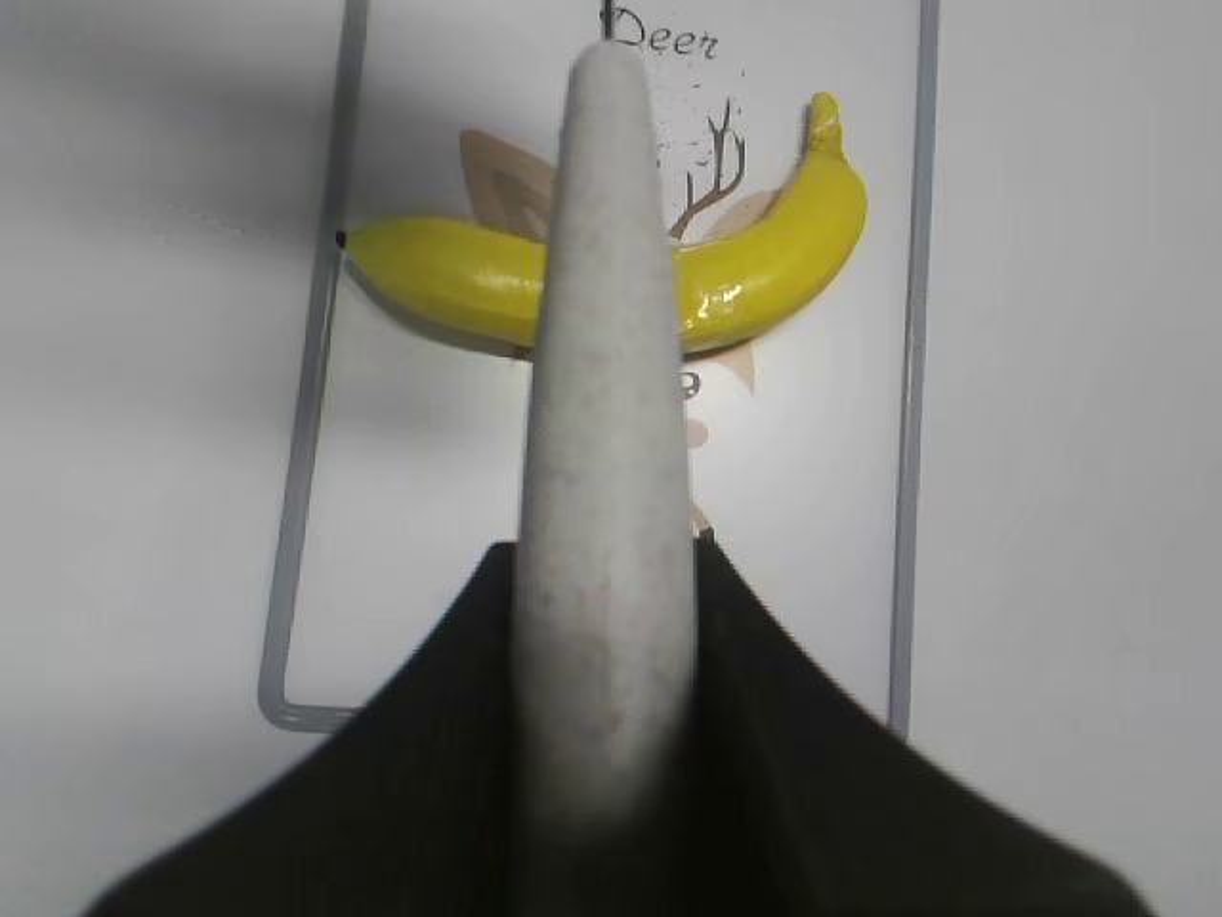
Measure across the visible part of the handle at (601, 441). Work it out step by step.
Actual size ≈ 1.7 cm
Endpoints: (527, 441), (686, 441)
Apparent size = 686 − 527 = 159 px
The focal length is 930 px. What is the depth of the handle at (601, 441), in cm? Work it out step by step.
Depth = focal length × actual size / apparent size = 930 × 1.7 / 159 = 9.9 cm
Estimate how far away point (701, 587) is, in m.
0.103
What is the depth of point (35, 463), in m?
0.309
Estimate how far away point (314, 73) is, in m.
0.335
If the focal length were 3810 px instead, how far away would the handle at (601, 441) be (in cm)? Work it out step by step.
Depth = focal length × actual size / apparent size = 3810 × 1.7 / 159 = 40.7 cm
